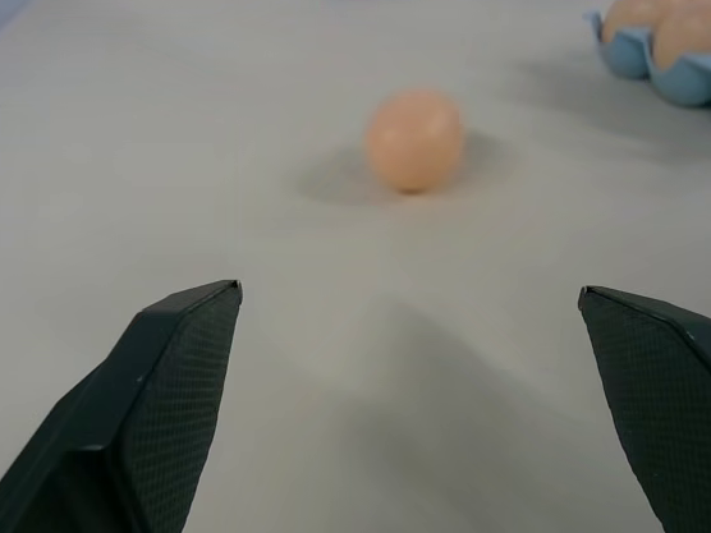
Can you tell whether the egg is broader than 8 cm? Answer in JSON.
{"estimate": false}
Can you tell how far the egg is from the camera? In cm, please. No need to be exact. Answer in JSON.
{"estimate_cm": 20}
